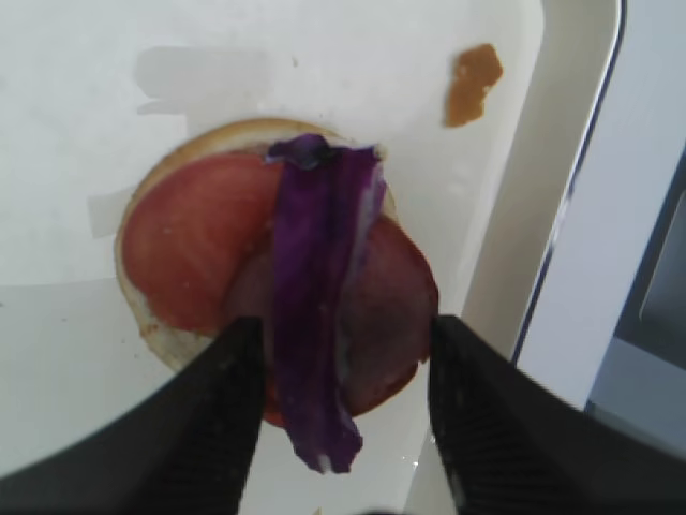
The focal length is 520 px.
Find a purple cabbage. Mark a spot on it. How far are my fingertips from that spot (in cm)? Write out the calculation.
Where the fingertips would meet: at (348, 353), depth ~ 12.1 cm
Purple cabbage: at (332, 188), depth ~ 12.8 cm
Ahead = object depth - fingertip depth = 12.8 - 12.1 = 0.7 cm
Right of the fingertips ~ -0.4 cm
Down from the fingertips ~ -3.9 cm
Distance = sqrt(ahead**2 + right**2 + down**2) = sqrt(0.7**2 + (-0.4)**2 + (-3.9)**2) = 4.0 cm
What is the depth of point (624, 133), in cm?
18.9
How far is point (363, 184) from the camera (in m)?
0.130
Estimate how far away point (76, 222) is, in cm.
15.5
